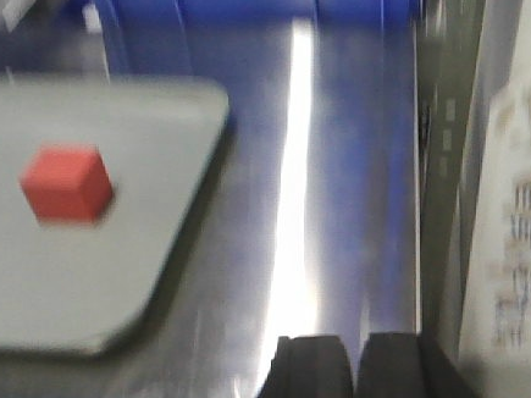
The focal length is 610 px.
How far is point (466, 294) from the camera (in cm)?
105.8
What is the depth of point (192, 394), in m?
0.289
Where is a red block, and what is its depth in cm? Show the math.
Position in the image: (65, 183)
Endpoints: (66, 147), (66, 220)
Size in pixels = 220 - 147 = 73 px
Actual size ~ 4.4 cm
Depth = focal length * actual size / size in pixels = 610 * 4.4 / 73 = 36.8 cm
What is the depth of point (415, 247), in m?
0.355
